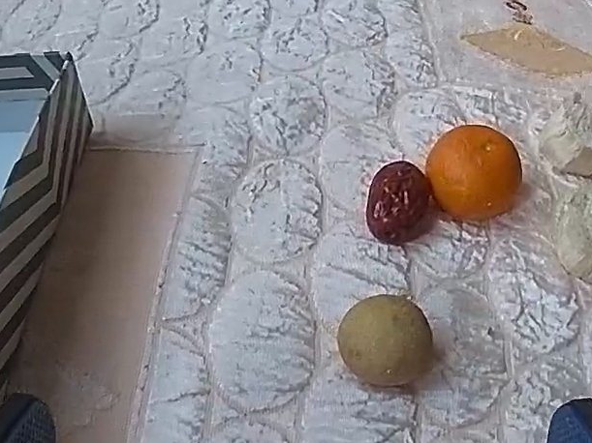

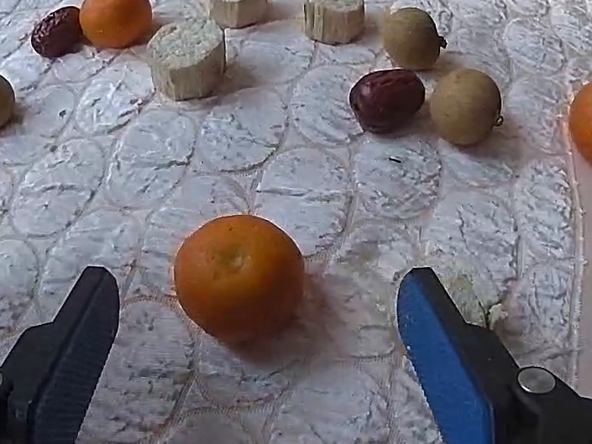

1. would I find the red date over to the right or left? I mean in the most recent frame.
left
